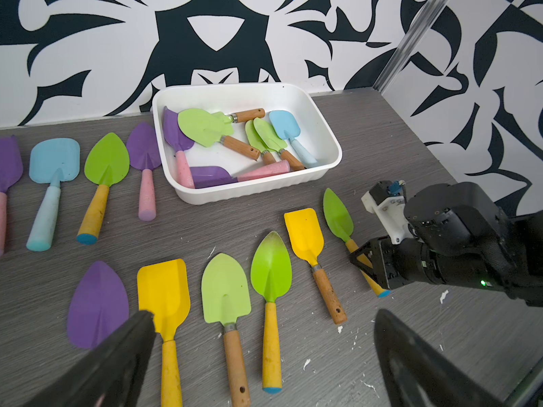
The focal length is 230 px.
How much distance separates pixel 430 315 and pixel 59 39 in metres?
0.791

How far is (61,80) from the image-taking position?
0.398 metres

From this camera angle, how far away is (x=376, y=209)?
0.365 metres

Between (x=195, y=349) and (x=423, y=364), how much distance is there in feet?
1.056

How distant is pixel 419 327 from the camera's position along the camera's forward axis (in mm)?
419

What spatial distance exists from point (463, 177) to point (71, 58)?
0.992m

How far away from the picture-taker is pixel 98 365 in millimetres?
65

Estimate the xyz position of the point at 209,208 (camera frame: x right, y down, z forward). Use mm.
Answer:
(-116, 8, 422)

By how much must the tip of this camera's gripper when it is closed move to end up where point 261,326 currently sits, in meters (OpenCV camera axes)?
(-0.011, 0.128, 0.256)

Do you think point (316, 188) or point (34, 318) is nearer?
point (34, 318)

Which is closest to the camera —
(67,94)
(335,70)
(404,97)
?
(67,94)

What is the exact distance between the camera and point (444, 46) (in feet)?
2.137

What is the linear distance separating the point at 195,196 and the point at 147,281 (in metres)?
0.136

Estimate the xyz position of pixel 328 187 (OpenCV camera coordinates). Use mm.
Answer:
(127, -35, 524)

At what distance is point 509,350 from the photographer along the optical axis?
1.452ft

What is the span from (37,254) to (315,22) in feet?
2.306

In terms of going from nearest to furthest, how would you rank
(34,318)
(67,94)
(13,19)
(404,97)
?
(34,318) → (13,19) → (67,94) → (404,97)

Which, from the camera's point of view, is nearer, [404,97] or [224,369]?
[224,369]

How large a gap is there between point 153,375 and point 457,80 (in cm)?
92.0

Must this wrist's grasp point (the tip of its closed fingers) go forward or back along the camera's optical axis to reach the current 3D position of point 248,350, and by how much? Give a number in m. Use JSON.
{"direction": "forward", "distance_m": 0.237}

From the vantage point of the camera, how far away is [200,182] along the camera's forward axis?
0.423m

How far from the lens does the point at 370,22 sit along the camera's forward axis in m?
0.622

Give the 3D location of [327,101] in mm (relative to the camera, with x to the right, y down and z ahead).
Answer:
(168, -290, 692)

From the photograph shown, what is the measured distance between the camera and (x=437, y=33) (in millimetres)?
655

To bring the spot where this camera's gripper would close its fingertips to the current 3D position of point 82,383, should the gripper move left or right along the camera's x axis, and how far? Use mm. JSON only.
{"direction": "left", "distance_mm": 45}

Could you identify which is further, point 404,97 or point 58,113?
point 404,97

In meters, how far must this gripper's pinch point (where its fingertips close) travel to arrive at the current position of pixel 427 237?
0.246
